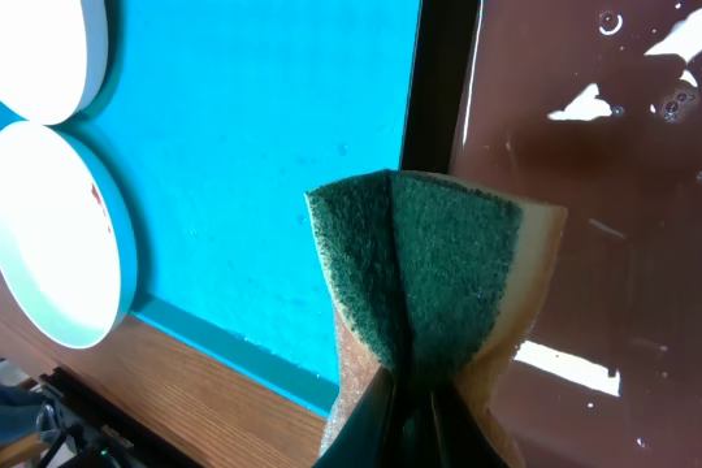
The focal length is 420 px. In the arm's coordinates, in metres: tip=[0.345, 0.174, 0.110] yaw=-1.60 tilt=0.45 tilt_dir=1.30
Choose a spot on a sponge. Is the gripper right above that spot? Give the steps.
Sponge: pixel (436, 247)
Going straight down, the gripper lands at: (518, 237)
Error right in the image ≈ 0.003 m
Error up in the image ≈ 0.032 m (measured in the arm's xy plane; from this camera angle, the point appears below the landing spot)
Image right, in the arm's axes = (cos(yaw), sin(yaw)) = (cos(-1.60), sin(-1.60)) = (-0.029, -1.000)
Image up, in the arm's axes = (-sin(yaw), cos(yaw)) = (1.000, -0.029)
Move = error right × image right + error up × image up = 0.003 × (-0.029, -1.000) + 0.032 × (1.000, -0.029) = (0.032, -0.004) m
Target = tip + move = (0.345, 0.174) + (0.032, -0.004) = (0.377, 0.170) m
Distance to move = √(0.032² + (-0.004)²) = 0.032 m
Lined up (within 0.02 m)? 0.032 ≥ 0.02, so no
